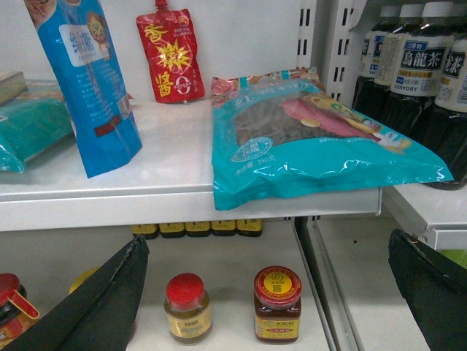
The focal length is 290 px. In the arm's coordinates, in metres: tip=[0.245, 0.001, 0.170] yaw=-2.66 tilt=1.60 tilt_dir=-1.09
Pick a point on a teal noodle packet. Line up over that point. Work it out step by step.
Teal noodle packet: pixel (287, 142)
Where the gripper would land: below the picture
Error right in the picture ≈ 0.039 m
Error up in the picture ≈ 0.186 m
Picture right, in the arm's axes = (cos(yaw), sin(yaw)) = (cos(-2.66), sin(-2.66)) = (-0.886, -0.463)
Picture up, in the arm's axes = (-sin(yaw), cos(yaw)) = (0.463, -0.886)
Move = error right × picture right + error up × picture up = 0.039 × (-0.886, -0.463) + 0.186 × (0.463, -0.886) = (0.052, -0.183) m
New position = tip + move = (0.245, 0.001) + (0.052, -0.183) = (0.297, -0.182) m
Distance to move = √(0.052² + (-0.183)²) = 0.190 m
Lined up to begin with (within 0.02 m)? 0.190 ≥ 0.02, so no
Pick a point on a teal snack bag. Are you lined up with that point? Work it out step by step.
Teal snack bag: pixel (74, 33)
Where the gripper would land: below the picture
Error right in the picture ≈ -0.150 m
Error up in the picture ≈ 0.210 m
Picture right, in the arm's axes = (cos(yaw), sin(yaw)) = (cos(-2.66), sin(-2.66)) = (-0.886, -0.463)
Picture up, in the arm's axes = (-sin(yaw), cos(yaw)) = (0.463, -0.886)
Move = error right × picture right + error up × picture up = -0.150 × (-0.886, -0.463) + 0.210 × (0.463, -0.886) = (0.230, -0.117) m
New position = tip + move = (0.245, 0.001) + (0.230, -0.117) = (0.475, -0.116) m
Distance to move = √(0.230² + (-0.117)²) = 0.258 m
Lined up (within 0.02 m)? 0.258 ≥ 0.02, so no
